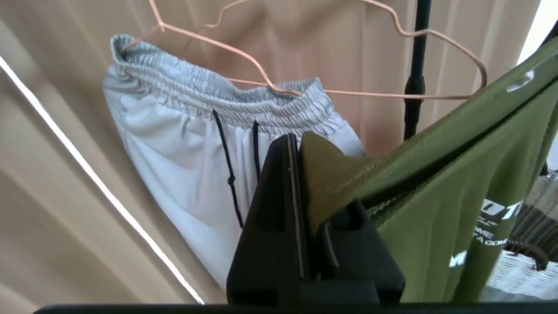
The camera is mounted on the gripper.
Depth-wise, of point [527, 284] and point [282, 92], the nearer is point [282, 92].
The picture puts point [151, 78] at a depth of 14 inches.
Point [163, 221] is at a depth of 24 inches.
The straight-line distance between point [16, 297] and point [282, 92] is 27 inches.
